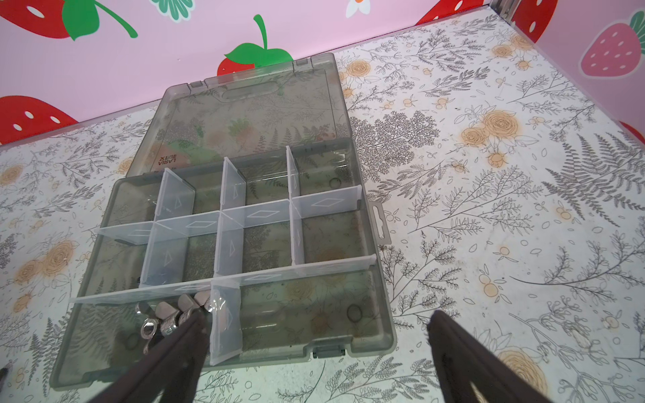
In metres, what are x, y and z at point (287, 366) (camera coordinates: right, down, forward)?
(-0.030, 0.153, 0.217)

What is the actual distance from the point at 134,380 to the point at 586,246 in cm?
35.6

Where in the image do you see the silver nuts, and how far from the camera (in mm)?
(169, 322), 231 mm

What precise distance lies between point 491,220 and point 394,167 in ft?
0.384

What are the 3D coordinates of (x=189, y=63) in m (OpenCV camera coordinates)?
(-0.230, -0.221, 0.403)

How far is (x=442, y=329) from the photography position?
0.085m

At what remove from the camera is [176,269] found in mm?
258

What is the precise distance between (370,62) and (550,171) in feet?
0.935

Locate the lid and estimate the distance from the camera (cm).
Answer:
(251, 104), 37.7 cm

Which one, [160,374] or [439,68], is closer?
[160,374]

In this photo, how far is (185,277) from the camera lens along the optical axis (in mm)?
266

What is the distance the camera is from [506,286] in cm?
22.0

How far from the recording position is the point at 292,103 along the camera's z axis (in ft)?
1.194

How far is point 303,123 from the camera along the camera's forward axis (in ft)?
1.127

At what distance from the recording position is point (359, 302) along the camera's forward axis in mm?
231

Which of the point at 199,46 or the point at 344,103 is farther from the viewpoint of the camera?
the point at 199,46

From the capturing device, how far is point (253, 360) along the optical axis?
0.191 m

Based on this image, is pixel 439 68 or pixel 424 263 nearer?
pixel 424 263

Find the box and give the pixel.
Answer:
(279, 356)

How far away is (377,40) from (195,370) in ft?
1.567
